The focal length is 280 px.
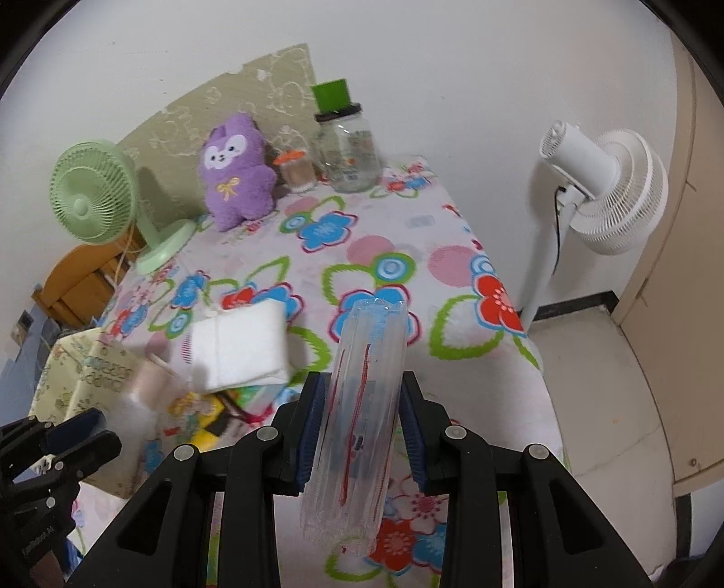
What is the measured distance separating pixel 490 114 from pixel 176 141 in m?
0.662

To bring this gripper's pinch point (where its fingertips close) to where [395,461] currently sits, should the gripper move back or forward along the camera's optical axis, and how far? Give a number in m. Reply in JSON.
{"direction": "forward", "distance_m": 0.036}

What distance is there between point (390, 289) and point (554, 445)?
7.76 inches

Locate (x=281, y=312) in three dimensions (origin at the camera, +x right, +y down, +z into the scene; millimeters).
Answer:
(-62, 2, 214)

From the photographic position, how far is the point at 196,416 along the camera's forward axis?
0.624 ft

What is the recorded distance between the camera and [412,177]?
419mm

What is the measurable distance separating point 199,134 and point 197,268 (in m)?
0.308

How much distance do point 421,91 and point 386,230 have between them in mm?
334

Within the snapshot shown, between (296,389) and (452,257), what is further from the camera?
(452,257)

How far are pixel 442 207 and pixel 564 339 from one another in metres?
0.951

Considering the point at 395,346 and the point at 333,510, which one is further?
the point at 395,346

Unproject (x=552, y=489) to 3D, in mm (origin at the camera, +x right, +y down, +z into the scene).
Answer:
(51, 48, 49)

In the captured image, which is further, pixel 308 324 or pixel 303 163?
pixel 303 163

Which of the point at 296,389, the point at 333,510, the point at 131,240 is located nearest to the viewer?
the point at 333,510

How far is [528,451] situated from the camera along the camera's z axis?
0.063 meters

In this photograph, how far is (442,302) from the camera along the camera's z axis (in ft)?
0.795

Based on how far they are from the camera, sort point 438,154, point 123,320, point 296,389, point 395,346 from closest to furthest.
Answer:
point 395,346 → point 296,389 → point 123,320 → point 438,154

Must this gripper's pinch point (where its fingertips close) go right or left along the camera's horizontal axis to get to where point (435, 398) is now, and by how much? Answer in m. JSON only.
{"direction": "right", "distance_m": 0.053}

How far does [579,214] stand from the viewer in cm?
41.1

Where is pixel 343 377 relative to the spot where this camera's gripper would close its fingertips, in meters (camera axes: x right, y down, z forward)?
(-0.007, -0.010, -0.022)

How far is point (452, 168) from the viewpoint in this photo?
0.523 metres

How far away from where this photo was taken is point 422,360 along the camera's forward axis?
210 millimetres

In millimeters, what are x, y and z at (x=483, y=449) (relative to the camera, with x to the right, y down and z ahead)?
(35, 40, 67)

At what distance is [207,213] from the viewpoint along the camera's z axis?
0.560 meters

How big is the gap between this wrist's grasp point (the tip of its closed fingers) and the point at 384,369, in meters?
0.029

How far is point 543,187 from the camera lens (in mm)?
538

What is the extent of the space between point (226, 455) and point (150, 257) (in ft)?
1.836
